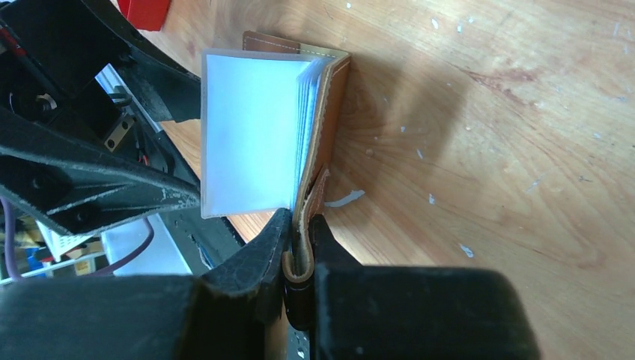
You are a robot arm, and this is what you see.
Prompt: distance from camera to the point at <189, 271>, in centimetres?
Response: 39.2 centimetres.

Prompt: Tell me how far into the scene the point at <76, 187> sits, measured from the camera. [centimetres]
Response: 17.2 centimetres.

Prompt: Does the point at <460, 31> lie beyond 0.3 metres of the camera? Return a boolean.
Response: False

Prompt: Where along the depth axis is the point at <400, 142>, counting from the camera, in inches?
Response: 6.0 inches.

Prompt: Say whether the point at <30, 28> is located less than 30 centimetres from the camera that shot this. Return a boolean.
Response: True

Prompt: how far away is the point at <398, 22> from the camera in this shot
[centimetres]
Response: 14.2 centimetres.

